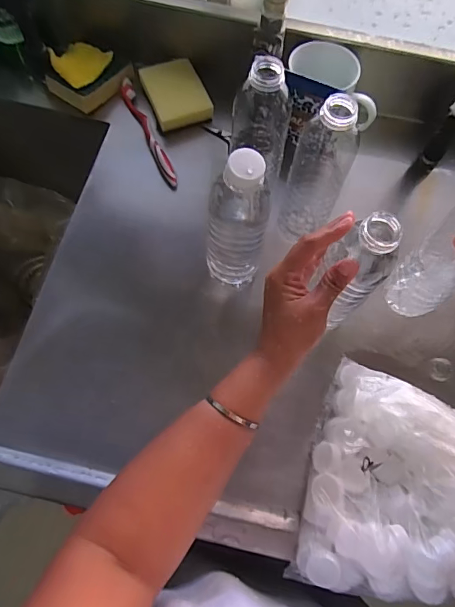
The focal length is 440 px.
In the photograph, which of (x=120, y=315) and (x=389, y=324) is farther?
(x=389, y=324)

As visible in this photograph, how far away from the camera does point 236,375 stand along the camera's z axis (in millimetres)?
382

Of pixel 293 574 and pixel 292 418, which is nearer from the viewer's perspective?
pixel 293 574

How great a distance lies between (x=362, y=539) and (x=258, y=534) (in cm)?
10.8

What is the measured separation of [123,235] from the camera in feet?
1.843

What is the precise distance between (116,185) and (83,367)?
24.7 centimetres

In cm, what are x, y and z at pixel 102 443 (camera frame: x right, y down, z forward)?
(-14.2, 15.9, 49.5)

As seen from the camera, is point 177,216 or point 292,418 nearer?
point 292,418

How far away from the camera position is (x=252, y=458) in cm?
47.9

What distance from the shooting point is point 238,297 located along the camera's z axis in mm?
529

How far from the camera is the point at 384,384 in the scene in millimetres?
461

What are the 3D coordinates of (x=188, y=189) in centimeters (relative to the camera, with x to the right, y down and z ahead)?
(-5.3, -15.4, 59.0)

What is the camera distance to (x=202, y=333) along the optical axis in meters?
0.522

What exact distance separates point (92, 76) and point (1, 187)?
0.969 ft

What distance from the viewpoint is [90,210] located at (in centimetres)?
56.8

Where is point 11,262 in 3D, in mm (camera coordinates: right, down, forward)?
(-498, -95, 1004)

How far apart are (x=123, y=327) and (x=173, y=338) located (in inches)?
2.42

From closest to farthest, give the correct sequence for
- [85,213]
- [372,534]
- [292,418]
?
[372,534] → [292,418] → [85,213]

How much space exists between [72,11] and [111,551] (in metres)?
0.674

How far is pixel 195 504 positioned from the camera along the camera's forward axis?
34.8 centimetres

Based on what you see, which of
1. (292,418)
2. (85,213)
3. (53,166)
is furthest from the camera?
(53,166)

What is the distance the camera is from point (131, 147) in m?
0.601

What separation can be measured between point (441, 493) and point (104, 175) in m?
0.537
